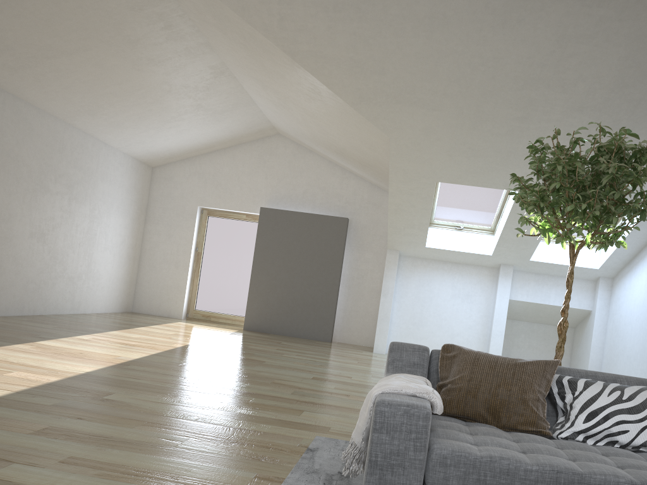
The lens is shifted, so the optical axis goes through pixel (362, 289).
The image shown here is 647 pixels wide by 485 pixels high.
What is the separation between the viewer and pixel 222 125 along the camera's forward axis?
9.45 metres

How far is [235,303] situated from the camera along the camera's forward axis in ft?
35.0

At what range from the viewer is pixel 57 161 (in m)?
7.91

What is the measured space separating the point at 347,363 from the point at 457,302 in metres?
2.73

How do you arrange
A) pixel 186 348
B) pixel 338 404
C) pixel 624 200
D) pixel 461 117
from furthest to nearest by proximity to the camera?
pixel 186 348 → pixel 461 117 → pixel 338 404 → pixel 624 200

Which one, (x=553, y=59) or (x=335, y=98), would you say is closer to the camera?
(x=553, y=59)

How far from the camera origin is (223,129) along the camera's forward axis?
31.6ft

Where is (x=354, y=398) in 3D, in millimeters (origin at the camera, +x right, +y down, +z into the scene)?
(-66, 955, 4903)

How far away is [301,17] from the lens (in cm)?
516

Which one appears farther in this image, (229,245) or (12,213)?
(229,245)

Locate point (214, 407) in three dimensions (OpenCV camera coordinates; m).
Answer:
(-1.01, 0.81, 3.83)

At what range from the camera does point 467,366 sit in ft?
8.46

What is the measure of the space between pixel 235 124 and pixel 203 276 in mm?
2971

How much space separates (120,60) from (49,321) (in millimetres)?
3453

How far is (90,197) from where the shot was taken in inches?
346

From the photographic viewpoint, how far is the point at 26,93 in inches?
274

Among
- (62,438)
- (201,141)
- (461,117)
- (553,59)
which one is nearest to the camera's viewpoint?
(62,438)

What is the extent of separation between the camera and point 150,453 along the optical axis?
271cm

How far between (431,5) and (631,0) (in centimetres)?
160

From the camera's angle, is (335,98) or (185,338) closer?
(335,98)

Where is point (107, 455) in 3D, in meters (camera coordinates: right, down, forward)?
(-1.18, 0.77, 2.60)

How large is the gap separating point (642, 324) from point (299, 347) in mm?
4855

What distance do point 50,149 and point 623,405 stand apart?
7977 millimetres
